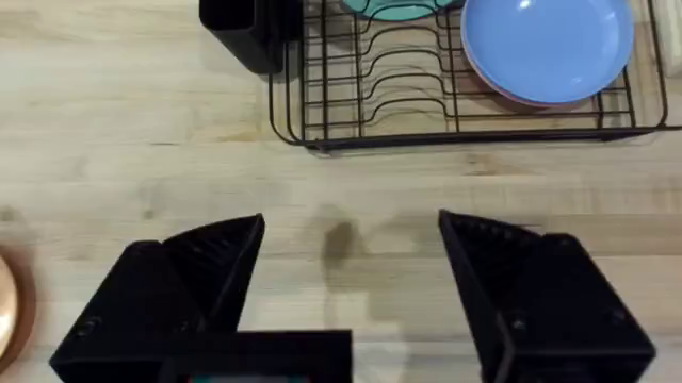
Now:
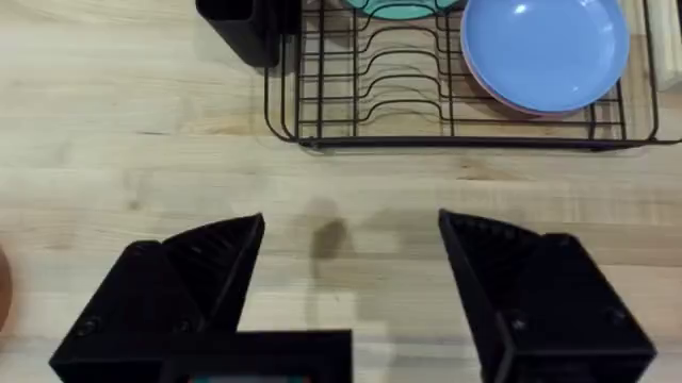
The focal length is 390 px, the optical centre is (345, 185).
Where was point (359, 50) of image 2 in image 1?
[361, 52]
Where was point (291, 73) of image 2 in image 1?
[295, 79]
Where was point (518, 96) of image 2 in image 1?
[522, 89]
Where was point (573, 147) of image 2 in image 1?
[583, 137]
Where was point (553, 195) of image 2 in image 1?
[564, 187]
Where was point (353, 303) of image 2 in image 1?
[366, 303]
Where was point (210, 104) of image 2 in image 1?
[218, 113]
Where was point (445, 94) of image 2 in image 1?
[449, 91]
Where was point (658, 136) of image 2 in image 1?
[667, 122]
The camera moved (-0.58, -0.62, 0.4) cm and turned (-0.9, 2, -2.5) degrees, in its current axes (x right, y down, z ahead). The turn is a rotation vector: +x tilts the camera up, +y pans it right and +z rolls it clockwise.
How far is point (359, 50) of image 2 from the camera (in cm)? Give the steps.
Same point in image 1: (361, 52)
Lens distortion: small
With the camera's turn undone = (361, 52) rotated by (0.9, -2, 2.5) degrees = (353, 46)
Shift in x = 353 − 359 = -6 px, too small to triangulate
Depth by eye ≈ 46.9 cm
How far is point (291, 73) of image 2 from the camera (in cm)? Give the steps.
Same point in image 1: (295, 79)
Lens distortion: small
With the camera's turn undone = (295, 79) rotated by (0.9, -2, 2.5) degrees = (286, 69)
Shift in x = 286 − 291 = -5 px, too small to triangulate
Depth by eye ≈ 46.4 cm
